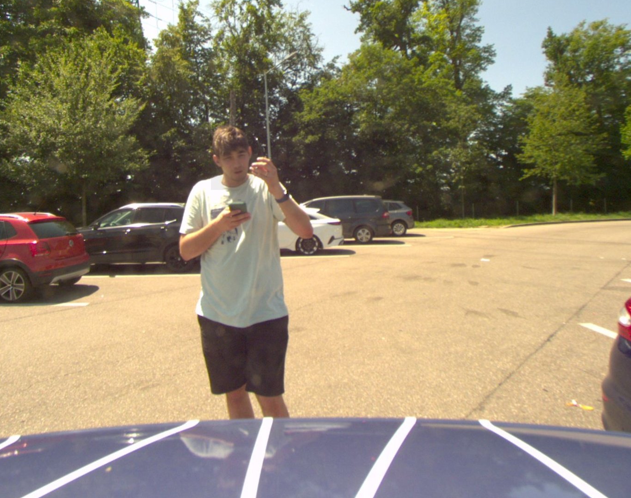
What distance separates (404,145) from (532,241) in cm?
1292

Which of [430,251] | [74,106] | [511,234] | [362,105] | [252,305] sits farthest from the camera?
[362,105]

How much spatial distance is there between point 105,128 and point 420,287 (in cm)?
1301

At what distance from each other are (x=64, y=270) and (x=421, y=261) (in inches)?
339

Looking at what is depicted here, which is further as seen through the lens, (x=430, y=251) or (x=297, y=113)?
(x=297, y=113)

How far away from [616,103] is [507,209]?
14.5 m

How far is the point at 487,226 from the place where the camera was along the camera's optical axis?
22469mm

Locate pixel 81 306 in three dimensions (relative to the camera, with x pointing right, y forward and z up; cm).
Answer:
(-396, 685, -97)

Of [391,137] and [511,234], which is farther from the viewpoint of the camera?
[391,137]

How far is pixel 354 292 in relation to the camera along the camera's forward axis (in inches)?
311

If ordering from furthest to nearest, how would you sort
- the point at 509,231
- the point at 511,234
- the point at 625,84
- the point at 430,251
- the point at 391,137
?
the point at 625,84
the point at 391,137
the point at 509,231
the point at 511,234
the point at 430,251

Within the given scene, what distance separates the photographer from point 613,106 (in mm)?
38314

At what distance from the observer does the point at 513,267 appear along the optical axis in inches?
405

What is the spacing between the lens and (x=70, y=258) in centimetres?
711

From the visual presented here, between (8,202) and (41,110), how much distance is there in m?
6.27

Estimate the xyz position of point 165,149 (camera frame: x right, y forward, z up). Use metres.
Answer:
(-8.20, 21.81, 5.40)

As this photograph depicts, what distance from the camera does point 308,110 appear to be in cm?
2656

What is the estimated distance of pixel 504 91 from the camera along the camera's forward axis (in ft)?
131

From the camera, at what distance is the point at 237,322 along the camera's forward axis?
202 centimetres

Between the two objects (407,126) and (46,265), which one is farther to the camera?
(407,126)

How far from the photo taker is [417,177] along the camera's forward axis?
3089cm

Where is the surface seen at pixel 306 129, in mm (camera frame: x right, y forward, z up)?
(-664, 26470, 7647)

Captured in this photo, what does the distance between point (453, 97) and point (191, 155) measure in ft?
66.4
